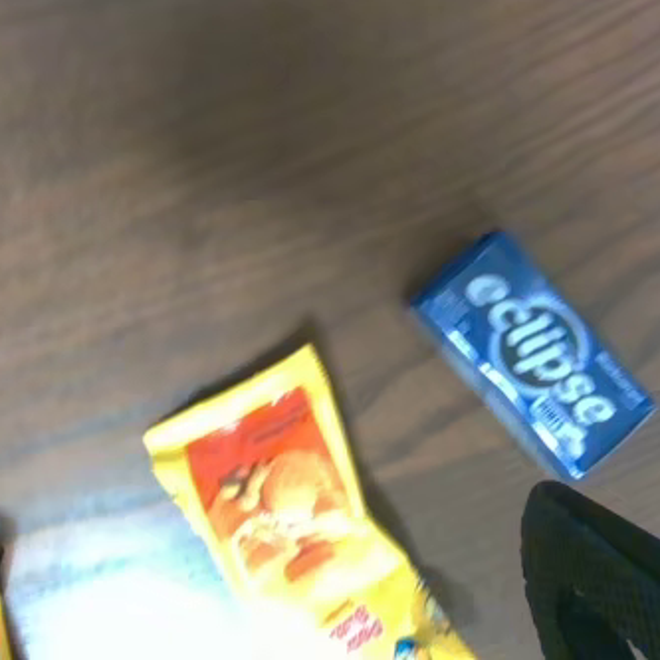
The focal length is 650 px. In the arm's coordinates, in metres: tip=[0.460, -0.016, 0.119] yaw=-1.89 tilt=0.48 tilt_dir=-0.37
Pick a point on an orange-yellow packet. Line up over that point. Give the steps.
Orange-yellow packet: at (292, 482)
Where the gripper would land: (237, 427)
Offset right in the image ~ 0.018 m
Offset up in the image ~ -0.015 m
Image right, in the arm's axes = (cos(yaw), sin(yaw)) = (cos(-1.89), sin(-1.89)) = (-0.314, -0.949)
Image up, in the arm's axes = (-sin(yaw), cos(yaw)) = (0.949, -0.314)
Move = offset right * image right + offset up * image up = 0.018 * (-0.314, -0.949) + (-0.015) * (0.949, -0.314) = (-0.020, -0.012) m
New position = tip + move = (0.460, -0.016) + (-0.020, -0.012) = (0.440, -0.028) m
Distance to move = sqrt((-0.020)**2 + (-0.012)**2) = 0.023 m
Lined up before the move (within 0.02 m)? 0.023 >= 0.02, so no
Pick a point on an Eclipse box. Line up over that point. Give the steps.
Eclipse box: at (534, 351)
Where the gripper would land: (237, 427)
Offset right in the image ~ 0.095 m
Offset up in the image ~ 0.025 m
Image right, in the arm's axes = (cos(yaw), sin(yaw)) = (cos(-1.89), sin(-1.89)) = (-0.314, -0.949)
Image up, in the arm's axes = (-sin(yaw), cos(yaw)) = (0.949, -0.314)
Move = offset right * image right + offset up * image up = 0.095 * (-0.314, -0.949) + 0.025 * (0.949, -0.314) = (-0.006, -0.098) m
New position = tip + move = (0.460, -0.016) + (-0.006, -0.098) = (0.454, -0.114) m
Distance to move = sqrt((-0.006)**2 + (-0.098)**2) = 0.098 m
Lined up before the move (within 0.02 m)? 0.098 >= 0.02, so no
